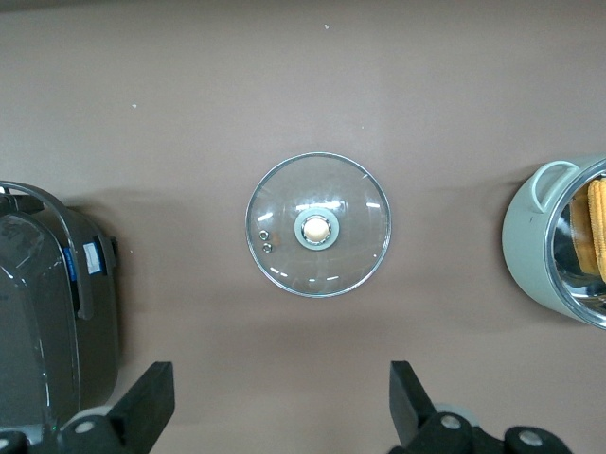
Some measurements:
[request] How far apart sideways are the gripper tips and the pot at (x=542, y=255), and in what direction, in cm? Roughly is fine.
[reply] right: 32 cm
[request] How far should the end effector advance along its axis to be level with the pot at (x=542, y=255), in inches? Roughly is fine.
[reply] 12 in
